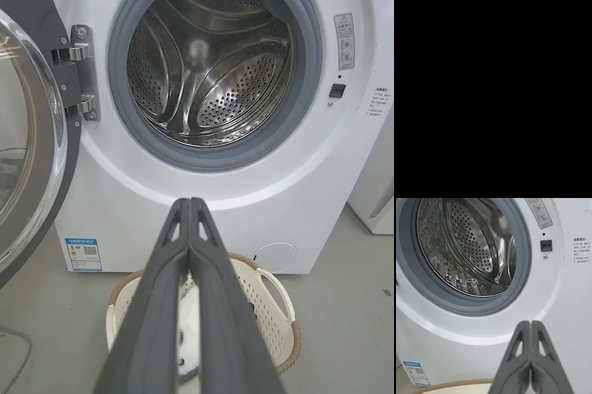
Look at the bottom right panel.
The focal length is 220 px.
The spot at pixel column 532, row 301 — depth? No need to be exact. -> Roughly 51 cm.
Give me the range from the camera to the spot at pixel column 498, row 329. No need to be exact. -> Roughly 57 cm.
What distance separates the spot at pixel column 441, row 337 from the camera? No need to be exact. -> Roughly 64 cm.
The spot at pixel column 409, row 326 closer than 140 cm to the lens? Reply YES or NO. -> YES.
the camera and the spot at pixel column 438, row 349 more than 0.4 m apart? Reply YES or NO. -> YES.
